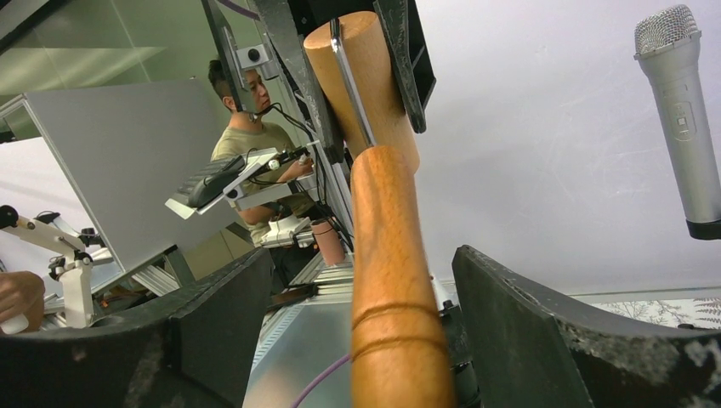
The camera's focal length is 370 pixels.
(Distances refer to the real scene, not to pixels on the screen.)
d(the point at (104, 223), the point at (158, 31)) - 163.2 centimeters
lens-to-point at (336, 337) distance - 75.1 centimeters
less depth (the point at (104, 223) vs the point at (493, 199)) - the point at (493, 199)
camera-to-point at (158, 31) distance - 270.9 centimeters
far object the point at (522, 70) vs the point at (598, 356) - the point at (522, 70)
